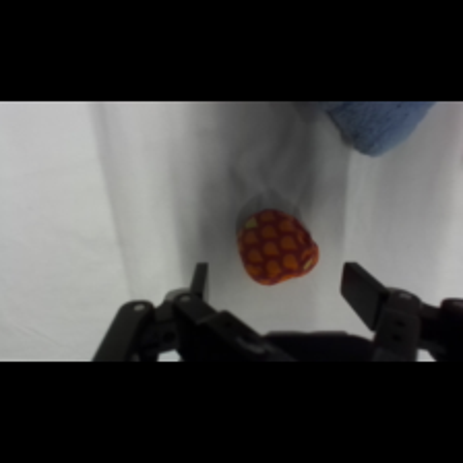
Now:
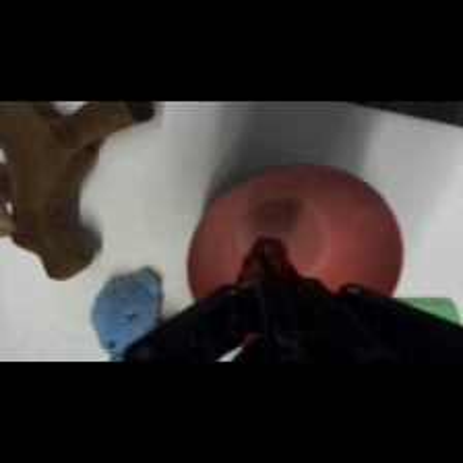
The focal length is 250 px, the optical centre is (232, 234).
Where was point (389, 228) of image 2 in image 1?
out of view
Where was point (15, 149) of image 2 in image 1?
out of view
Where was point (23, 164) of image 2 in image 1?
out of view
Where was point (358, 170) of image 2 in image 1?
out of view
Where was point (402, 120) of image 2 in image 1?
out of view
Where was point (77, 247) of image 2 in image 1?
out of view
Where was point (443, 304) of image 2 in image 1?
out of view
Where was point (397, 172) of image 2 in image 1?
out of view
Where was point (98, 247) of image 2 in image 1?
out of view
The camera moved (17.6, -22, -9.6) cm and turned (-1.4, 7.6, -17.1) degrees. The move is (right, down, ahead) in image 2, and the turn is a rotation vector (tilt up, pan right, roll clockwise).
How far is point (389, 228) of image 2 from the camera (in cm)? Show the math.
In image 1: out of view, so can't triangulate
Depth by eye ~ 20.1 cm
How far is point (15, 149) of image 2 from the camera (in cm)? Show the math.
In image 1: out of view, so can't triangulate
Depth by eye ~ 18.5 cm
